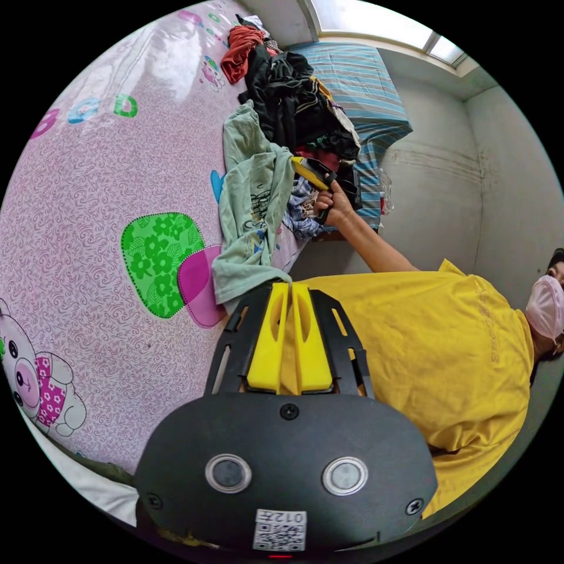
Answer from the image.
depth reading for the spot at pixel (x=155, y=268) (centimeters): 22
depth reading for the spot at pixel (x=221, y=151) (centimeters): 35
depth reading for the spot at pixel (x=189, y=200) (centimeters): 28
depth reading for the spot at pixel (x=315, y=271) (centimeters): 273
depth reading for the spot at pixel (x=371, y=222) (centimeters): 154
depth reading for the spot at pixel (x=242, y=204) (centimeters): 41
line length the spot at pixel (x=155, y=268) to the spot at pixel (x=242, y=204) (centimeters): 29
